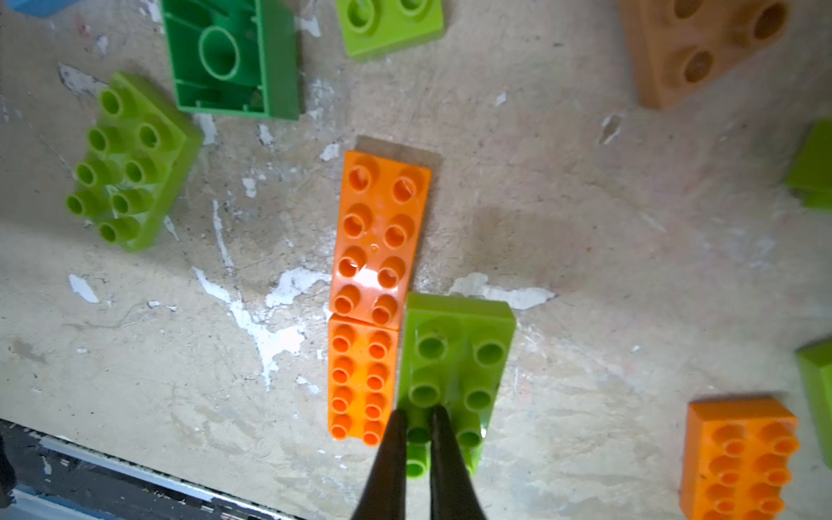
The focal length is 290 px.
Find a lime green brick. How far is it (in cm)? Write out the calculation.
Location: (454, 361)
Edge pixels: (398, 383), (497, 393)
Size in pixels = √((497 − 398)² + (393 − 383)²) = 100 px
True size ≈ 2.9 cm
Distance = focal length × true size ÷ size in pixels = 290 × 2.9 ÷ 100 = 8.4 cm
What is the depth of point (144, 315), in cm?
15.6
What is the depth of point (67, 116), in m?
0.125
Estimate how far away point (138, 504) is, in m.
0.215
